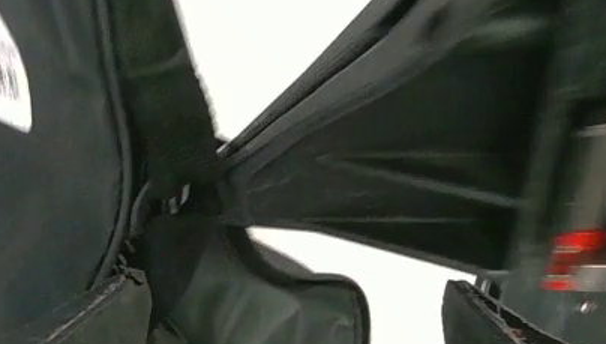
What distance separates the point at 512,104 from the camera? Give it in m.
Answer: Maybe 0.136 metres.
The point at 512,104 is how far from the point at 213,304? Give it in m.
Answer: 0.248 metres
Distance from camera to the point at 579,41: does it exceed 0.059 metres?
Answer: Yes
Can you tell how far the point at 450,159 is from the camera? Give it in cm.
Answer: About 14.9 centimetres.
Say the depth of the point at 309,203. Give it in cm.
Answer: Looks like 16.6 centimetres.
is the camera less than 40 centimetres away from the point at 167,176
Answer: Yes
